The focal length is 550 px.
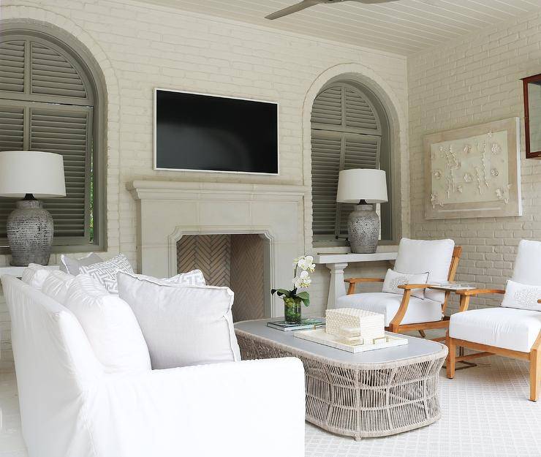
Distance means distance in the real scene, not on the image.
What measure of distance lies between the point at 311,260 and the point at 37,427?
1978 mm

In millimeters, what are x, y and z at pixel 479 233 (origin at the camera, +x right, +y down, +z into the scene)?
(2167, 53, 5664)

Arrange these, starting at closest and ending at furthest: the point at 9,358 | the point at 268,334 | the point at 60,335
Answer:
the point at 60,335 < the point at 268,334 < the point at 9,358

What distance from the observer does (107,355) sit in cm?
172

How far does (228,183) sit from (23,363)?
2.99 meters

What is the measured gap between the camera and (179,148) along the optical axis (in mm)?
5102

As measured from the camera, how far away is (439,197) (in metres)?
6.06

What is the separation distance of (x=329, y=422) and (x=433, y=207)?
151 inches

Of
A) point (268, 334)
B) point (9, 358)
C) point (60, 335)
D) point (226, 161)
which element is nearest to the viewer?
point (60, 335)

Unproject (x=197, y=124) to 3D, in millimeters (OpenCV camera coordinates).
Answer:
(-702, -992, 5215)

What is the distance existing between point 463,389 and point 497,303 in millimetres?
2133

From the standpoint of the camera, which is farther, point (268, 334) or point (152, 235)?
point (152, 235)

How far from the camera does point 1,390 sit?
146 inches

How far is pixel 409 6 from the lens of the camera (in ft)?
16.6

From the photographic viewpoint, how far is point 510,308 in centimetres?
408

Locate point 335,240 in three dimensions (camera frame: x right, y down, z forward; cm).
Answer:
(74, 13, 628)

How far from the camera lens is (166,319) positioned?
6.55 ft

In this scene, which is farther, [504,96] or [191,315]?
[504,96]

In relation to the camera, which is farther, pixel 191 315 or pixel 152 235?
pixel 152 235

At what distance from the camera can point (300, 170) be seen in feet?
18.9

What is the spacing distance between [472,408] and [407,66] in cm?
450

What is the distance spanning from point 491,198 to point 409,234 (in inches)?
49.5

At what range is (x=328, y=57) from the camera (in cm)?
598
